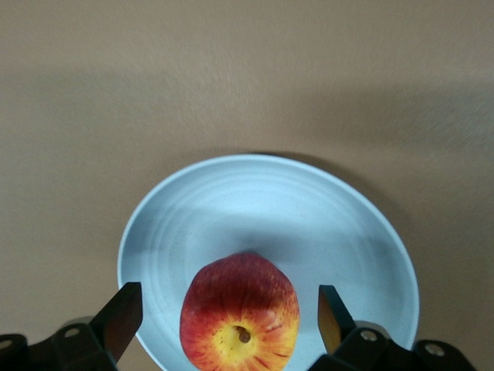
Operator: sideways offset the blue plate at 270,209 vs gripper
I need it in centimeters.
Robot: 2.4 centimeters to the right.
Operator: Along the tool's pointing axis, how far past the tip is the blue plate at 270,209 in centimeters?
Robot: Looks like 3.7 centimeters.
Operator: what's the in-plane offset to the apple at 239,314 from the tool tip's line
I need it in centimeters.
Robot: That's 0.5 centimeters to the right and 0.2 centimeters down.
Operator: Where is the blue plate at 270,209 vertically relative to where my hand is pointing, in the wrist camera image in centimeters?
Robot: Looks like 4.6 centimeters up.
